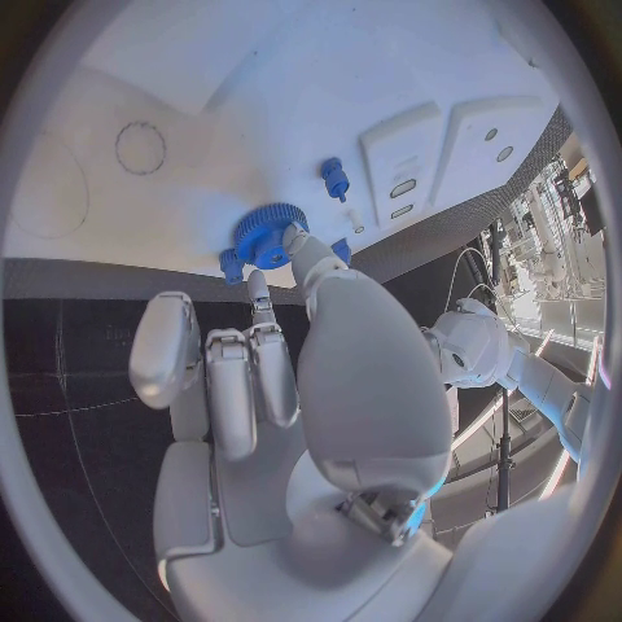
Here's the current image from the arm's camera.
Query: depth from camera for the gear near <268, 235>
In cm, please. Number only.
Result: 11.6
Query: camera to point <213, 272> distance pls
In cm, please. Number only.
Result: 16.1
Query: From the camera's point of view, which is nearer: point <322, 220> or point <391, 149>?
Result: point <391, 149>
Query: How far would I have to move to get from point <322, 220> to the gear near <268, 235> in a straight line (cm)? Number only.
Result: 5.4
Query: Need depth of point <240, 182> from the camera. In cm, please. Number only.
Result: 8.3
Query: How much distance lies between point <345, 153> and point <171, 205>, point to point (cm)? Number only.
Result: 10.2
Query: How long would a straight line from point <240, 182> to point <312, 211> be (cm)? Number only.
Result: 6.4
